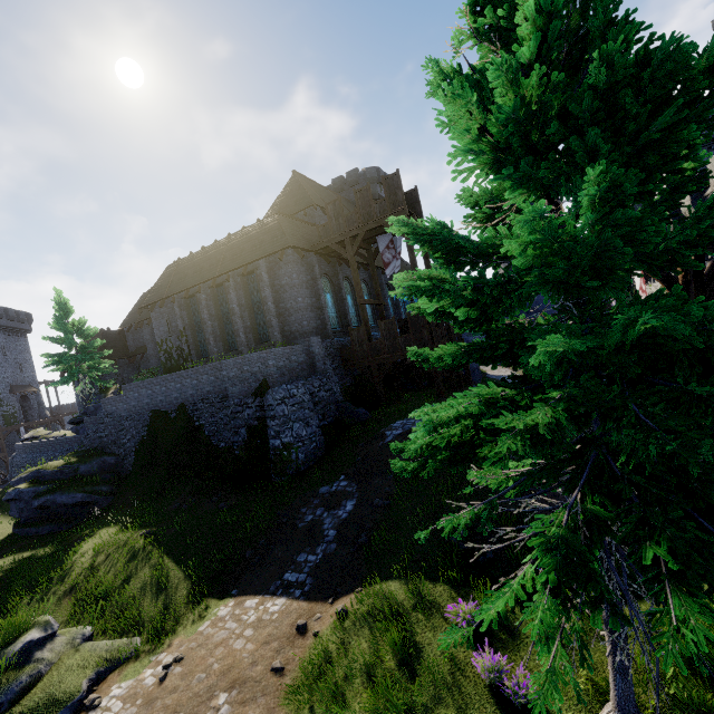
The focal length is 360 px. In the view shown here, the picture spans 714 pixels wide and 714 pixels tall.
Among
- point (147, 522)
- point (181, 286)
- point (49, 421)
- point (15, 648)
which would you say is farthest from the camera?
point (49, 421)

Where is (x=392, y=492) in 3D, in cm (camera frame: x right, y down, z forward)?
(118, 457, 1203)

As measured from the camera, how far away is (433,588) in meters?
8.27

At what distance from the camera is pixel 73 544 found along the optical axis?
675 inches

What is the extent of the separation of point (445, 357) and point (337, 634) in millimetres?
7334

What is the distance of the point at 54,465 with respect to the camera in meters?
23.6

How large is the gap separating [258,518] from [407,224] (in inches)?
514

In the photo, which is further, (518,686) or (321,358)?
(321,358)

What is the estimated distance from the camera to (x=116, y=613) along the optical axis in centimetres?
1170

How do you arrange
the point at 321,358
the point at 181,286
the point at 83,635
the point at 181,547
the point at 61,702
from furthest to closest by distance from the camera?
the point at 181,286, the point at 321,358, the point at 181,547, the point at 83,635, the point at 61,702

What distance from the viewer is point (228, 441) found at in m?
19.4

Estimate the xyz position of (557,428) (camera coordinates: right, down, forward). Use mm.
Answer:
(1717, 617, 3061)

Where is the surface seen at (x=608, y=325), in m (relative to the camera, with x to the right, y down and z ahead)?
(2.40, -0.30, 3.41)

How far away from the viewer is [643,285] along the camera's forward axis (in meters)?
7.18

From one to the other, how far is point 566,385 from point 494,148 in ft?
8.67

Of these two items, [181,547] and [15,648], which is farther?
[181,547]

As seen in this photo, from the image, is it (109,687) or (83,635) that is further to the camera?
(83,635)

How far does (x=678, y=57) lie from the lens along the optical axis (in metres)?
2.62

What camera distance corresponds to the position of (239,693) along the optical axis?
25.1 ft

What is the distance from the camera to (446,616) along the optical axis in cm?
757

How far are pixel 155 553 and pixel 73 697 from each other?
5.22 metres

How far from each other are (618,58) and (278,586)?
12742 millimetres

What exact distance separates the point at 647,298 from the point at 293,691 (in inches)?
378
